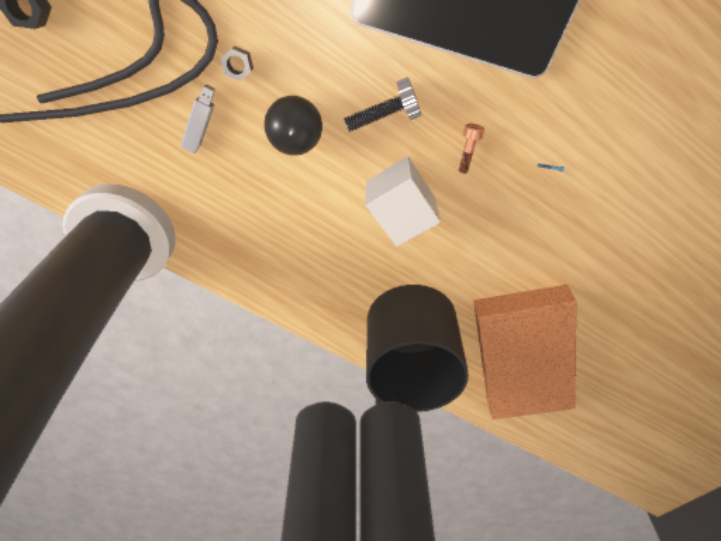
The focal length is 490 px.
- For the next grasp on the nut at (231, 69), shift left or shift right?
- left
- How big is the gap between the gripper tips and the plug? Answer in inches.
- approx. 13.2 in
- How far away does the ball sit from the point where this was shot? Answer in inches.
- approx. 13.4 in
- How far ahead of your fingertips is the mug, counting only the way the gripper faces? Answer in inches.
- approx. 11.5 in
- The bolt at (387, 107), left or right of the fingertips, and how much? Answer in inches.
- right by 0.9 in
